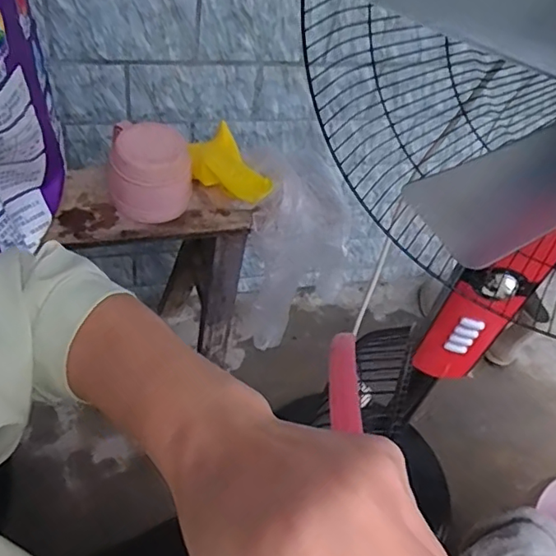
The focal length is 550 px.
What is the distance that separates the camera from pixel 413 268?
1.401 meters

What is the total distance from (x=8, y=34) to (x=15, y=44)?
2.1 cm

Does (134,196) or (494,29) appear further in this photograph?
(134,196)

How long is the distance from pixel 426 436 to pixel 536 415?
0.826 feet

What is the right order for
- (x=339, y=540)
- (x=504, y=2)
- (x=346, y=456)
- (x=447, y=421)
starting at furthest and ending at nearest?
(x=447, y=421) → (x=504, y=2) → (x=346, y=456) → (x=339, y=540)

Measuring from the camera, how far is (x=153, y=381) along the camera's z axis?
0.250 metres

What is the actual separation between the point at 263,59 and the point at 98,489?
799 millimetres

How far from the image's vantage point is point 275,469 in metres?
0.191

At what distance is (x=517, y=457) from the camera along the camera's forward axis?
1.117 meters

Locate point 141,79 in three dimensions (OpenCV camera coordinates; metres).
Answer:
(-0.220, -0.320, 0.875)

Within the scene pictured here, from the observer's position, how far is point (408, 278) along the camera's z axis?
1402mm

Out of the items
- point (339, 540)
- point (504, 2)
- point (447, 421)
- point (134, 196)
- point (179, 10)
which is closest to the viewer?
point (339, 540)

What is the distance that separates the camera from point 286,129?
3.303 feet

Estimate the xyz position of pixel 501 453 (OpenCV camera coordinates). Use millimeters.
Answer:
(440, 349, 1123)

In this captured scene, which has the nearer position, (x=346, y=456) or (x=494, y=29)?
(x=346, y=456)

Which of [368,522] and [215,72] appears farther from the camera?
[215,72]

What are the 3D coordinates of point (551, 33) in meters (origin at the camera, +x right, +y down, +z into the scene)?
(0.170, -0.152, 0.360)

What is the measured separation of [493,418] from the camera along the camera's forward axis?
3.897ft

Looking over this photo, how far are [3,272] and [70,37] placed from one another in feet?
2.057

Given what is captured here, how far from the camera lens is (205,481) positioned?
201 mm

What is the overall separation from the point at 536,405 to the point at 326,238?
0.739 meters

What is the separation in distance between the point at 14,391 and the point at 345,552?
19.9 cm

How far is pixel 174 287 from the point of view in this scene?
114.9 centimetres
